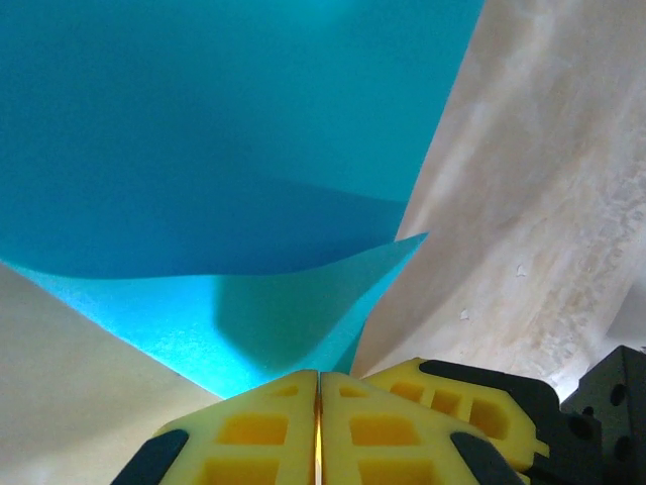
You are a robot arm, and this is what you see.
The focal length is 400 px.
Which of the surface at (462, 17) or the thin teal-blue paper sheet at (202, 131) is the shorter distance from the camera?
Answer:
thin teal-blue paper sheet at (202, 131)
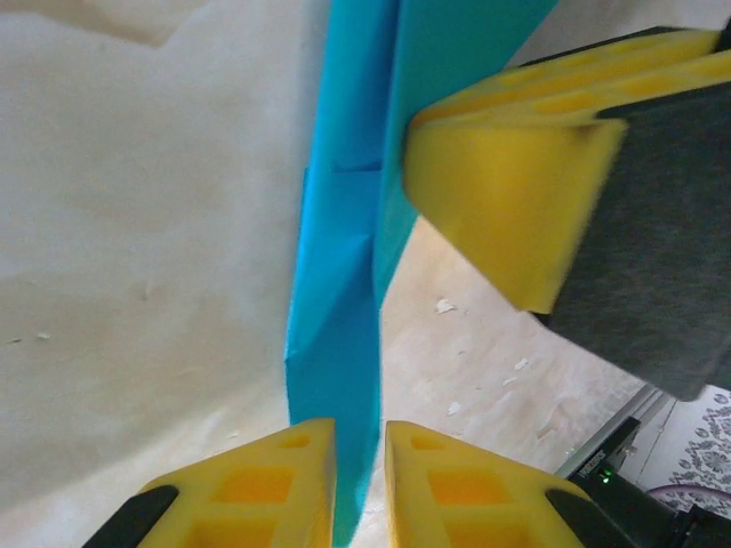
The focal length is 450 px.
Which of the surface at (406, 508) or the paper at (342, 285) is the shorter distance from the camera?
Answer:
surface at (406, 508)
